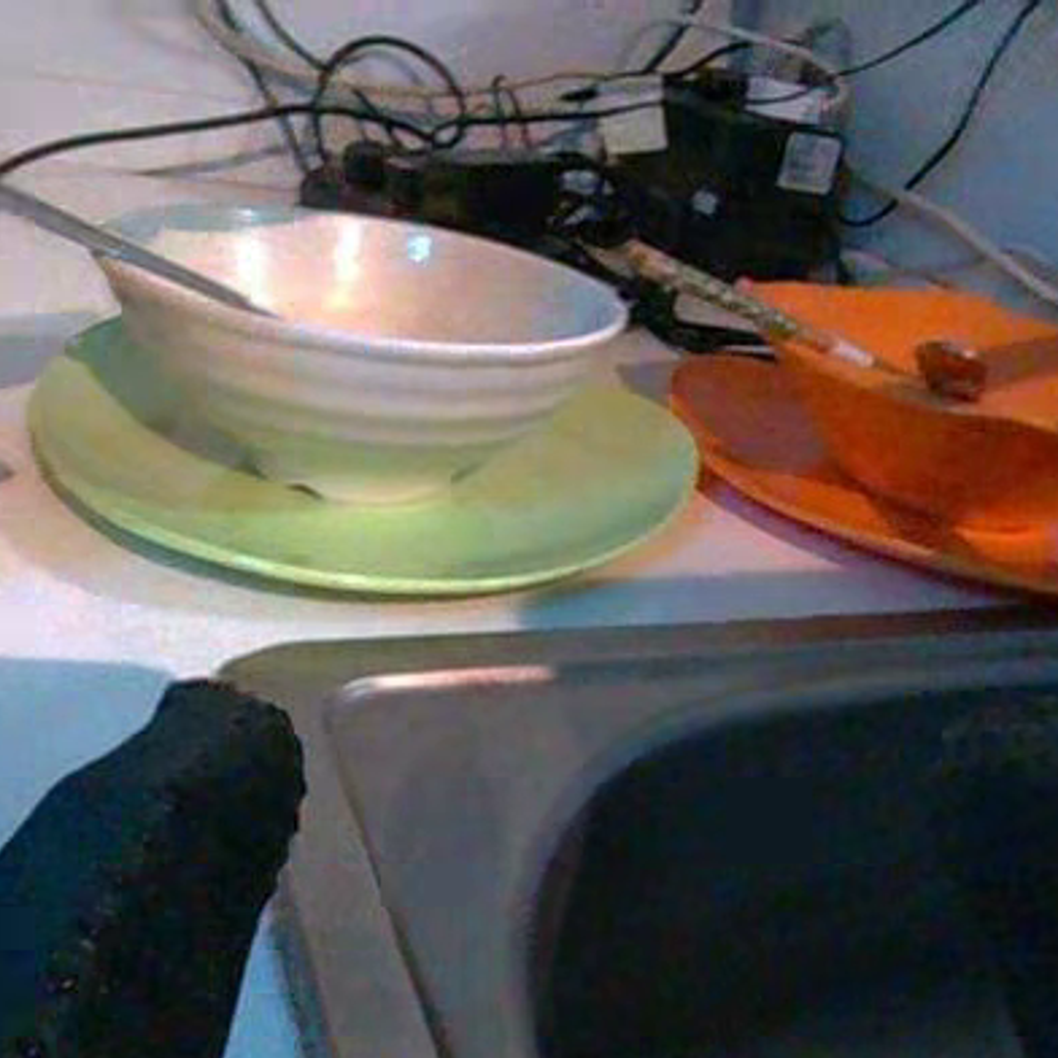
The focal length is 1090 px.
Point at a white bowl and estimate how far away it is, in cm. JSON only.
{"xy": [503, 322], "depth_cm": 38.9}
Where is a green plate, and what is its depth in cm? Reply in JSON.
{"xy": [581, 492], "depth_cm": 35.9}
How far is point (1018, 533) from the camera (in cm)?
40.9
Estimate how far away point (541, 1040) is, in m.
0.19
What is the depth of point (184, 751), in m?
0.08
